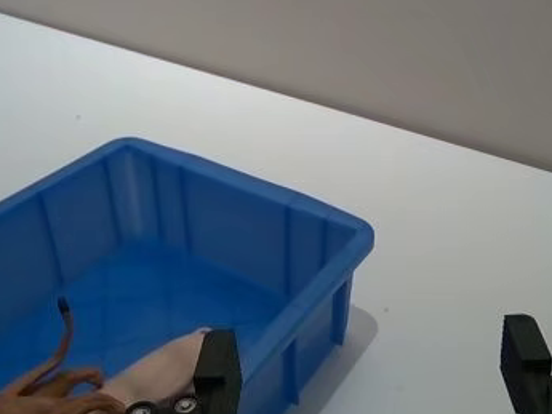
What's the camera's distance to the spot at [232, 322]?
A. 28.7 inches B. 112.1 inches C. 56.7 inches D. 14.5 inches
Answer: D
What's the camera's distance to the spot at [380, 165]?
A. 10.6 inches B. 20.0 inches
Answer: B
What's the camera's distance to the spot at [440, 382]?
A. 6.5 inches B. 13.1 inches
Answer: B
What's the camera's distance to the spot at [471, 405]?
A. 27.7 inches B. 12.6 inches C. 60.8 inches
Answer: B
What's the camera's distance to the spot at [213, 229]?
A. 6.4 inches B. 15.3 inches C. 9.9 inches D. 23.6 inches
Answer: B
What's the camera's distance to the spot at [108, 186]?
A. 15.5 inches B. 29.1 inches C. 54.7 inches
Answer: A
